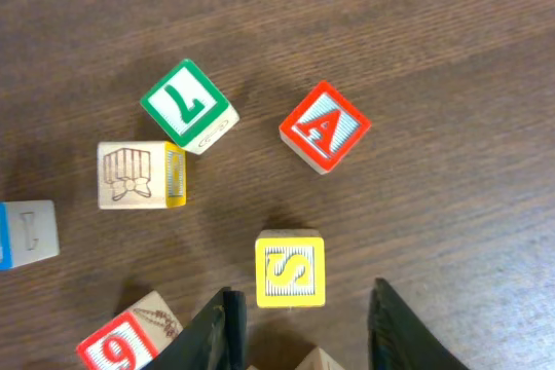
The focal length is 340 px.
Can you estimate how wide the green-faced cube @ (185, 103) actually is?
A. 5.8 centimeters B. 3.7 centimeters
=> B
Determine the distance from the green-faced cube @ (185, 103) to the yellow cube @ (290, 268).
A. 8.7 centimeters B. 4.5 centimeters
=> A
